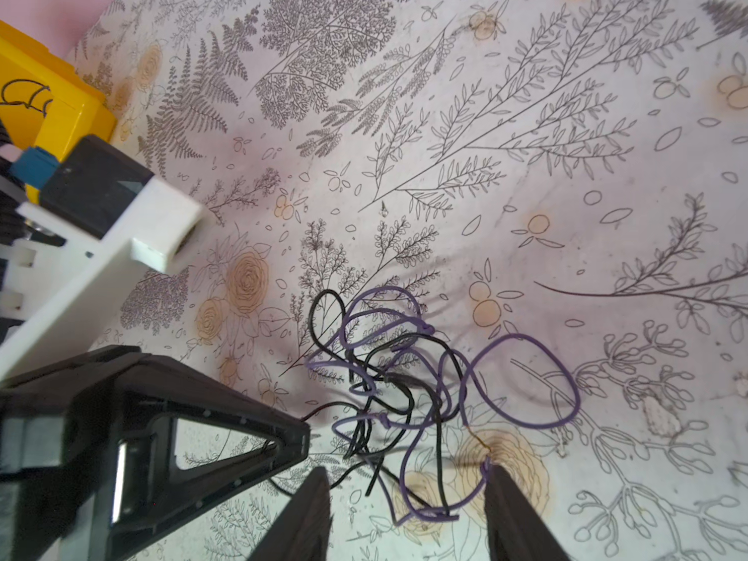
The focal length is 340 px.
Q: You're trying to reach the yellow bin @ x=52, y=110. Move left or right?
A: Left.
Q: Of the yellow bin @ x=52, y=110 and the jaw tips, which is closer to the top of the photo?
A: The yellow bin @ x=52, y=110.
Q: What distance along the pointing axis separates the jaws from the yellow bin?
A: 254 mm.
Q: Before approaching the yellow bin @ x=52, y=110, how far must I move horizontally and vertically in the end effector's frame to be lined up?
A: 289 mm to the left and 89 mm up.
